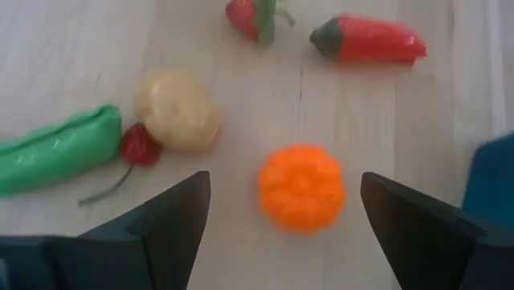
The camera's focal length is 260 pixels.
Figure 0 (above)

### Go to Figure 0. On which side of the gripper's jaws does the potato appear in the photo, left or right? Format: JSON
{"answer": "left"}

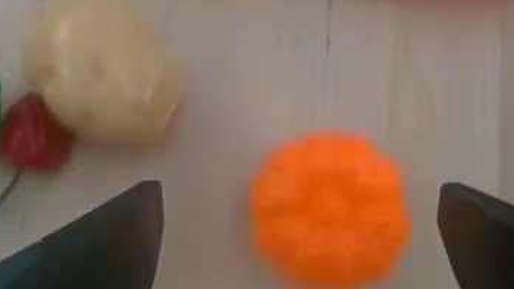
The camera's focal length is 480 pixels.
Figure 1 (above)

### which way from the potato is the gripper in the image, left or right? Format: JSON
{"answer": "right"}

